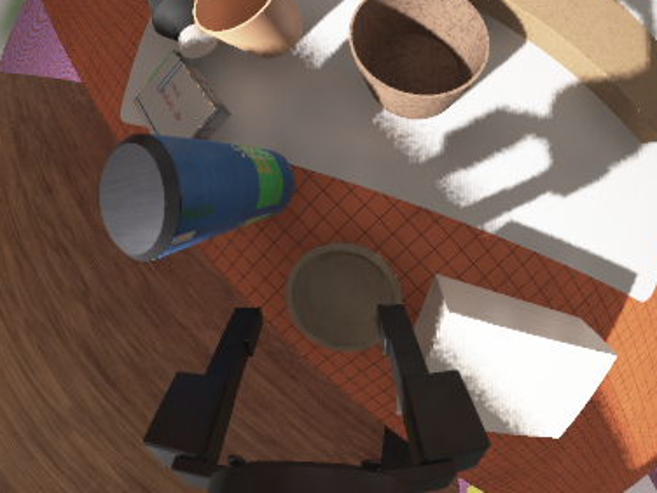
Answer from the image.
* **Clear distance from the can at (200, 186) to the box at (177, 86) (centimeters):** 3.8
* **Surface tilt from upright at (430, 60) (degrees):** 90
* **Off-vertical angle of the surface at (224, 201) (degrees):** 0
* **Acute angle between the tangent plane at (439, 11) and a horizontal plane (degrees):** 89
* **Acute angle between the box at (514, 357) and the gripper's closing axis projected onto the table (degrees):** 16
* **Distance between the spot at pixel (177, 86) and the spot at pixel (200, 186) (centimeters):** 16.0
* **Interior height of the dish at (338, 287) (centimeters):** 1.9
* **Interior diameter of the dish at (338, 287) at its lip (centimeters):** 7.6
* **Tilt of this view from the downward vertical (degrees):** 19
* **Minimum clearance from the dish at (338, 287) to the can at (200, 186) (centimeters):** 3.6
